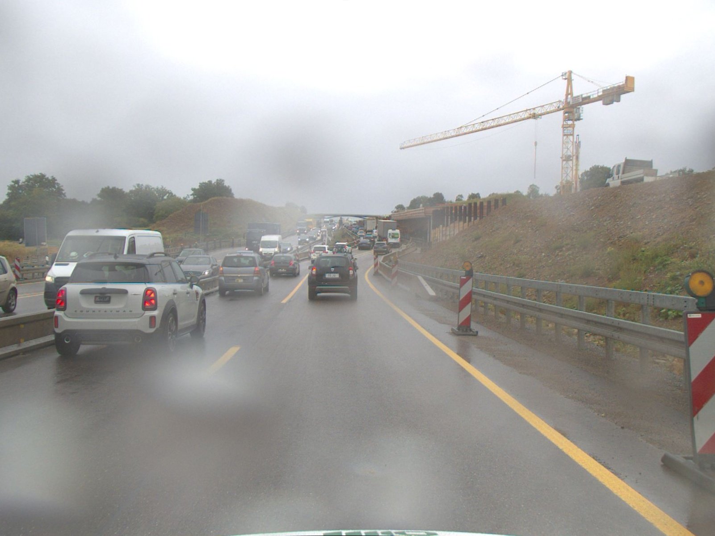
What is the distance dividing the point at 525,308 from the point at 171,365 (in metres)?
7.95

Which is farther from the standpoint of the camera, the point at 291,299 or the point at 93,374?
the point at 291,299

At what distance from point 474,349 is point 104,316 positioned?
26.3 feet

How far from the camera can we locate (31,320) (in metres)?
10.4

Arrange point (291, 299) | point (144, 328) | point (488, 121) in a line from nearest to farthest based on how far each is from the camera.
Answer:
1. point (144, 328)
2. point (488, 121)
3. point (291, 299)

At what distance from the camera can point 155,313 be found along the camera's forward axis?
418 inches

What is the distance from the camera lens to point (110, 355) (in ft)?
34.2

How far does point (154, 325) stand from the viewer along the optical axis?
34.6 feet

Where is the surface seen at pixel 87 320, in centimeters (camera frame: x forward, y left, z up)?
(1035, 389, -72)

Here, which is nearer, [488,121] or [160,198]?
[160,198]

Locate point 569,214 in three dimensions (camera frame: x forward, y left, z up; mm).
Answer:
(39641, -11591, 2804)

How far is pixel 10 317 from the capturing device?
10266 mm

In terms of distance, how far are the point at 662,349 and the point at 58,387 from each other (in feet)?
27.0

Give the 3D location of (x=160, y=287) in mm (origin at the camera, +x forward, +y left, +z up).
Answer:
(10685, 2938, -277)

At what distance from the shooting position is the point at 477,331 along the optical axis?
1543 cm

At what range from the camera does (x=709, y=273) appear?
18587 millimetres

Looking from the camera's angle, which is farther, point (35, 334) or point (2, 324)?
point (35, 334)

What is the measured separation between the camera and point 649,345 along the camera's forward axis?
18.4 ft

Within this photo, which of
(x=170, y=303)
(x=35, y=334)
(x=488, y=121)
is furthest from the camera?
(x=488, y=121)

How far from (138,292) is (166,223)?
3.46 feet

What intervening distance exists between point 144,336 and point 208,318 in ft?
3.13

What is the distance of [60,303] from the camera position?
33.9ft

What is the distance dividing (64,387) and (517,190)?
9651 millimetres
